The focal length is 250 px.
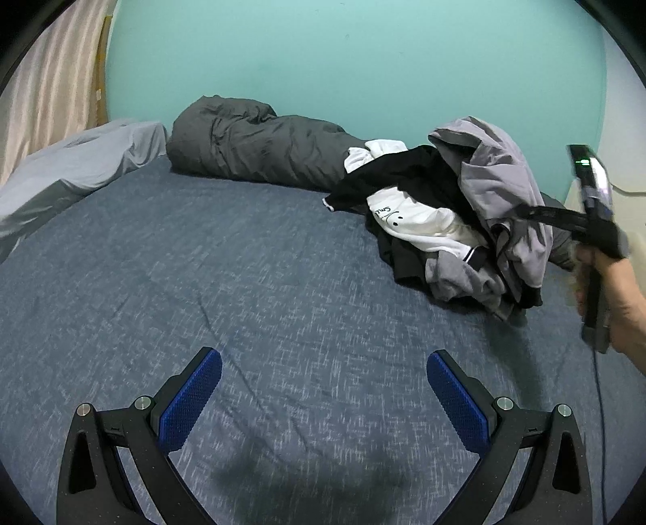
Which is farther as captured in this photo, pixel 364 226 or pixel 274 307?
pixel 364 226

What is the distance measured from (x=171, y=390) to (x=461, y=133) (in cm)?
47.6

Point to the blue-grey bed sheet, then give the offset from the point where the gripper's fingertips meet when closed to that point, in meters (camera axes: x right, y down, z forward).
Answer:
(202, 283), offset (-0.178, -0.025, 0.207)

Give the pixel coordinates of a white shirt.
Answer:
(420, 222)

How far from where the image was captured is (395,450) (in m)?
0.201

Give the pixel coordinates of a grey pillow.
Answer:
(80,157)

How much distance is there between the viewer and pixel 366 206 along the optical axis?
586 millimetres

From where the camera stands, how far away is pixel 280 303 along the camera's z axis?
33.6 cm

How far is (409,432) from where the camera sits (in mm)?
218

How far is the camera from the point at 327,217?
1.836 ft

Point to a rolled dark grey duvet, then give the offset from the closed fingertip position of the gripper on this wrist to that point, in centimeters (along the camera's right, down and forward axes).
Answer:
(250, 146), offset (-19.8, -38.7, 45.9)

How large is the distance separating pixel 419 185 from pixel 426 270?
0.192 meters

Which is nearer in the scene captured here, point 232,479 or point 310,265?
point 232,479

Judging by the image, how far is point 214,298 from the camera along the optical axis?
321 mm

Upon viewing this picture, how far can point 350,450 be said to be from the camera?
198mm

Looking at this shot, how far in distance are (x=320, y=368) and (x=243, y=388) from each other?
0.291 ft

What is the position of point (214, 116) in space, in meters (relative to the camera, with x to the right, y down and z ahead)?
(-0.336, -0.495, 0.601)

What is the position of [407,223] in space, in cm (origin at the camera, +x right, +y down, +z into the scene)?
(15.2, -9.6, 42.5)

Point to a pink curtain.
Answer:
(44, 93)

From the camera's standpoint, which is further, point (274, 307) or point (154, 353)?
point (274, 307)

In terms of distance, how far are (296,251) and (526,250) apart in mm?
395

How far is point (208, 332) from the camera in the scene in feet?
0.900
